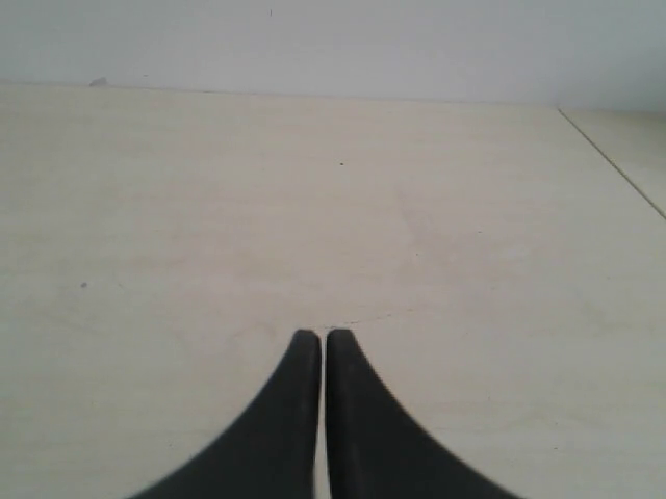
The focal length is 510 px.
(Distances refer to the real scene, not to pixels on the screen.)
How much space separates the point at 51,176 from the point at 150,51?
226 mm

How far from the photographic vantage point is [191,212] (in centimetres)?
44.8

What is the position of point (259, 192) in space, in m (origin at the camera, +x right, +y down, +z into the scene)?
(-0.067, -0.034, 0.481)

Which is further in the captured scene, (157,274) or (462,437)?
(157,274)

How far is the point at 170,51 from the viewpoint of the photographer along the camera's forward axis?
0.627 m

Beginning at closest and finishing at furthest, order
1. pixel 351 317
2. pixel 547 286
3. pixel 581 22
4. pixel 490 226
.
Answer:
1. pixel 351 317
2. pixel 547 286
3. pixel 490 226
4. pixel 581 22

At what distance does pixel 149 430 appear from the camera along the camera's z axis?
281 mm

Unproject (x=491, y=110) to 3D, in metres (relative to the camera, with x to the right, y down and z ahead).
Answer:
(0.212, -0.156, 0.682)

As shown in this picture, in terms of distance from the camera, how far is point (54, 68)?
2.089 feet

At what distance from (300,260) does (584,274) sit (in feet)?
0.753

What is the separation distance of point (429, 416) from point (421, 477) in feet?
0.837

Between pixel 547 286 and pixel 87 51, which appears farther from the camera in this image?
pixel 87 51

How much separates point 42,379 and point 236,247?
161 mm

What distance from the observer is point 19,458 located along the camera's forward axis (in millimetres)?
263

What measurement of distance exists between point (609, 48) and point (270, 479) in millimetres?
726

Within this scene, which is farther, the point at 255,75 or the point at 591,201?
the point at 255,75

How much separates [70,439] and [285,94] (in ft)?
1.614

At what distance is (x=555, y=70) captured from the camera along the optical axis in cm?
65.9

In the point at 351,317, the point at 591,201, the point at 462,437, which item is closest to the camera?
the point at 462,437

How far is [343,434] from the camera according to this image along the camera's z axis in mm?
75

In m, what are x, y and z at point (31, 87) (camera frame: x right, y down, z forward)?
(-0.368, -0.173, 0.637)

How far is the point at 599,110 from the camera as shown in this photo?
2.305 ft

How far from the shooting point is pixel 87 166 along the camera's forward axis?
0.495 meters
